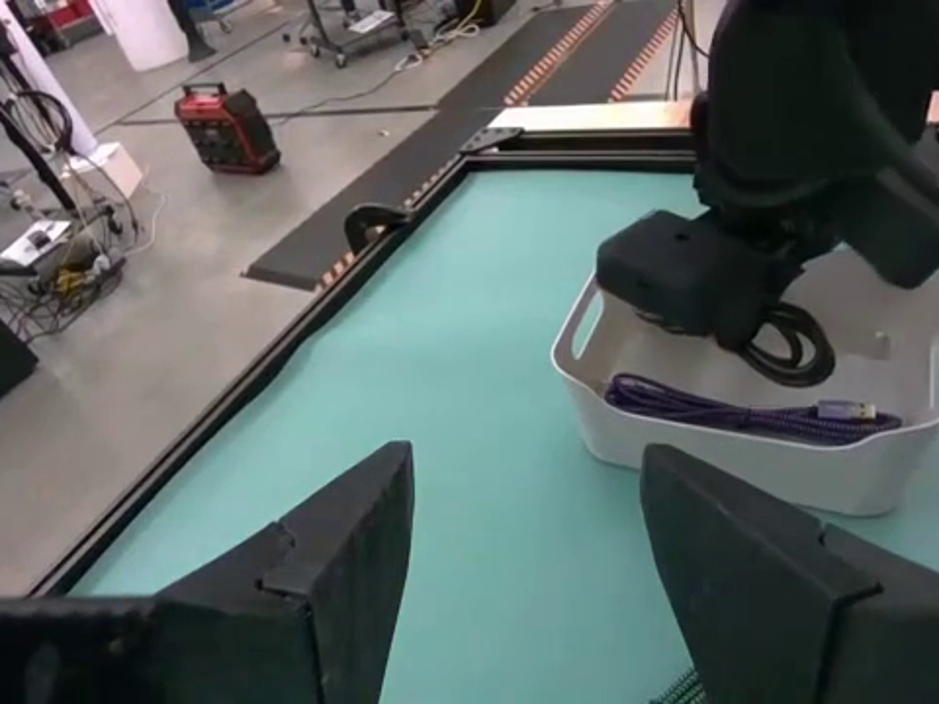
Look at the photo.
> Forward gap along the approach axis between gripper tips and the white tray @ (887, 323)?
roughly 30.2 centimetres
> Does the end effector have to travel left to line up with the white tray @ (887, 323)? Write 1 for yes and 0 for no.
0
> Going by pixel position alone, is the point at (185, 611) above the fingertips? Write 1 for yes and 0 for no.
0
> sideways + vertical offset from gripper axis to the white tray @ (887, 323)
26.1 centimetres right, 6.4 centimetres down
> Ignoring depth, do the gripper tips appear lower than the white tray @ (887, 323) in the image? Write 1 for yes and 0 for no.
1
